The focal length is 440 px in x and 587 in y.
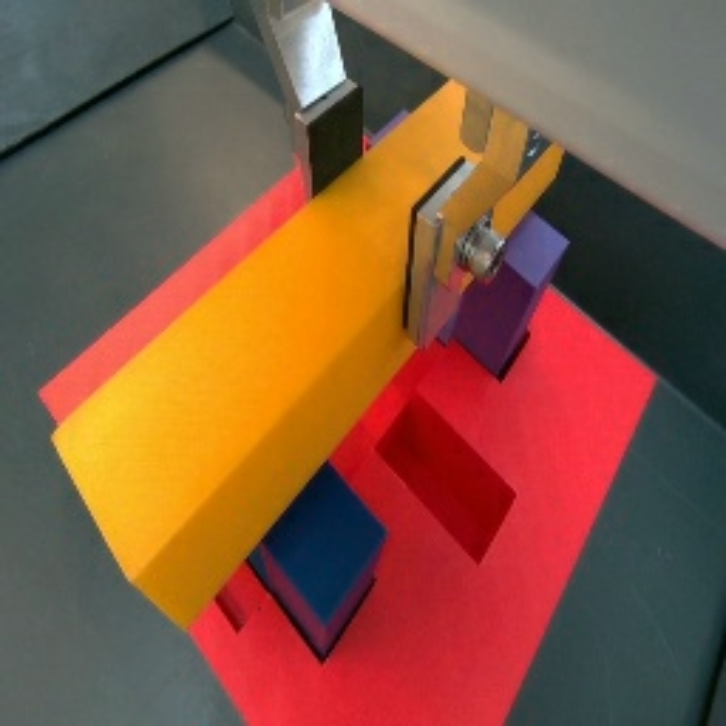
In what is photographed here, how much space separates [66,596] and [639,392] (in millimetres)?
313

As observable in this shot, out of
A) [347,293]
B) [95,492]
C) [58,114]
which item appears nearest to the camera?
[95,492]

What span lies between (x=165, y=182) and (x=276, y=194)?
0.422 ft

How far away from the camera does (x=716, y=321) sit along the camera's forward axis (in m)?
0.27

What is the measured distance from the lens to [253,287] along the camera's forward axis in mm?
119

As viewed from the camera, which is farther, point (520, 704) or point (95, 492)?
point (520, 704)

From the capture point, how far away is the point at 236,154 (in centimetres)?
37.2

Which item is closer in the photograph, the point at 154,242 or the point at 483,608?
the point at 483,608

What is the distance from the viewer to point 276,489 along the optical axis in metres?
0.12

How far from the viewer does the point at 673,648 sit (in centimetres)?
23.8

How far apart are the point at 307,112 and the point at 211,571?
0.10 metres

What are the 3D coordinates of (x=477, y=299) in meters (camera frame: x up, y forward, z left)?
(0.023, 0.217, -0.060)

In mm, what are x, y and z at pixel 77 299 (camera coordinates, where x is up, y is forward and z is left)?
(33, 304, 192)

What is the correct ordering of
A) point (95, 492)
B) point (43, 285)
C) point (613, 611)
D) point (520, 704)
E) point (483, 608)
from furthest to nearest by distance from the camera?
point (43, 285) → point (613, 611) → point (520, 704) → point (483, 608) → point (95, 492)

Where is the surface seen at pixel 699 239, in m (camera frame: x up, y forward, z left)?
(0.055, 0.262, -0.206)

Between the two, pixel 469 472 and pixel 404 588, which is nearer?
pixel 404 588

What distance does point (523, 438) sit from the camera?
0.725 ft

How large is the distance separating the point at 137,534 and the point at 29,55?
41.0 centimetres

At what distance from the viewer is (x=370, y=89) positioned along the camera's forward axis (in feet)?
1.24

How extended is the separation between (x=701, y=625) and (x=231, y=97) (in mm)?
451

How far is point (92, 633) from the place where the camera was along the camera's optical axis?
0.22 metres

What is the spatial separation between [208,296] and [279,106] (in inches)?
12.90

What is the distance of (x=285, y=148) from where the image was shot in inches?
14.89
